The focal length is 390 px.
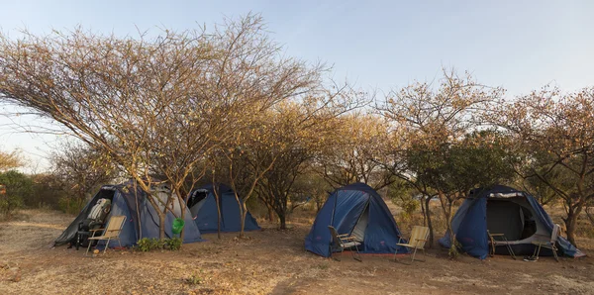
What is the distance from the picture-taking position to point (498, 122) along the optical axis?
33.9 ft

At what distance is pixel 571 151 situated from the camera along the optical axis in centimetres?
902

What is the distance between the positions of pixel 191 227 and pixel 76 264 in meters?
3.88

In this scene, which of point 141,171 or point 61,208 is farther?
point 61,208

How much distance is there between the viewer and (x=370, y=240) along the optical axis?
33.2 feet

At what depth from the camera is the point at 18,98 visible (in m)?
7.99

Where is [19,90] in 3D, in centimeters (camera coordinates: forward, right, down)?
(783, -563, -115)

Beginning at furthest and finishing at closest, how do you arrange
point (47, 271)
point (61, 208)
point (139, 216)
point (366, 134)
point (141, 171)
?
point (61, 208)
point (366, 134)
point (139, 216)
point (141, 171)
point (47, 271)

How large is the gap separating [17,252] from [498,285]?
1058 centimetres

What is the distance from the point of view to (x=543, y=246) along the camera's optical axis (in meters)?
9.62

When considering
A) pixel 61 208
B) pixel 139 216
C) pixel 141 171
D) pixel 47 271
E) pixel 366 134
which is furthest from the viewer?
pixel 61 208

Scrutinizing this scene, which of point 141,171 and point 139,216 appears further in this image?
point 139,216

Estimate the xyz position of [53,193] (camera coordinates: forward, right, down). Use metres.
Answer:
(21.69, -13.65, 2.59)

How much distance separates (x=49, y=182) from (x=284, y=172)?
48.7 ft

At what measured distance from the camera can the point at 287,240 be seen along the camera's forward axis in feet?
40.4

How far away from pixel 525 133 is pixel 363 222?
4681mm

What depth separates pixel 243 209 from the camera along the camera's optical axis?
13445mm

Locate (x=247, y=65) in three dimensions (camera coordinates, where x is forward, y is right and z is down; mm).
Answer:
(9398, -1193, -1988)

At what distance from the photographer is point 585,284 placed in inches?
281

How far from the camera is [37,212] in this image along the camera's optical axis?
63.8 ft

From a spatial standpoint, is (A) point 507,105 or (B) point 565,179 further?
(B) point 565,179

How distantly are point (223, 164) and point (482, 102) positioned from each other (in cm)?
799

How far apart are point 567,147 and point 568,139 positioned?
263 millimetres
